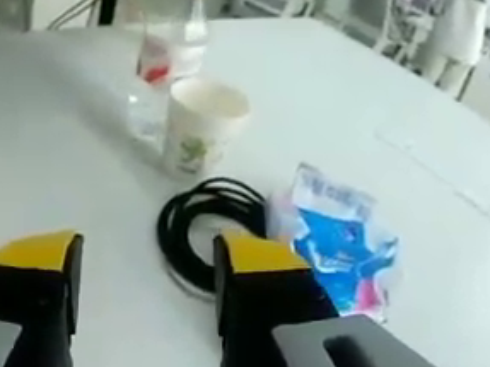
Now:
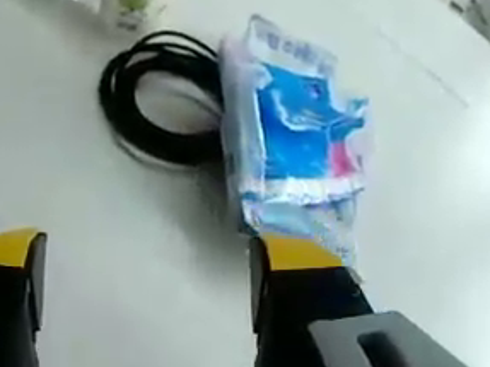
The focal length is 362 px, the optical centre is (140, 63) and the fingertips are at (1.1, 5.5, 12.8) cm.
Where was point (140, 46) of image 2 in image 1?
[198, 190]
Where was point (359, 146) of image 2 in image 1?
[387, 280]
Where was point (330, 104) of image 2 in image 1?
[364, 245]
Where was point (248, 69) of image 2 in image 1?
[290, 221]
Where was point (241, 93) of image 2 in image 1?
[282, 239]
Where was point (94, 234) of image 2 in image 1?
[137, 349]
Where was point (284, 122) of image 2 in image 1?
[316, 266]
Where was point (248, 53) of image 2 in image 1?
[292, 204]
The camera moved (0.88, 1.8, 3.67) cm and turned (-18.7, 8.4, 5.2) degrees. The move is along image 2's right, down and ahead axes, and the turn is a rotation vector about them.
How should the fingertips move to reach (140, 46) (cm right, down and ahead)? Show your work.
In image 1: (198, 190)
Lens distortion: too large to triangulate
Depth by eye ≈ 28.4 cm
Right of the camera = (x − centre x) × depth ÷ focal length = (140 − 140) × 28.4 ÷ 362 = 0.0 cm
Down from the camera = (y − centre y) × depth ÷ focal length = (46 − 63) × 28.4 ÷ 362 = -1.3 cm
Offset = (right, down, depth) − fingertips = (0.0, -1.3, 28.4) − (1.1, 5.5, 12.8) = (-1.1, -6.8, 15.6) cm
Between the fingers? no
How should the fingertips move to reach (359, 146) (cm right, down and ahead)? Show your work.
In image 1: (387, 280)
Lens distortion: too large to triangulate
Depth by eye ≈ 24.4 cm
Right of the camera ≈ 17.4 cm
Down from the camera ≈ 6.6 cm
Offset = (right, down, depth) − fingertips = (17.4, 6.6, 24.4) − (1.1, 5.5, 12.8) = (16.3, 1.1, 11.6) cm
Between the fingers? no
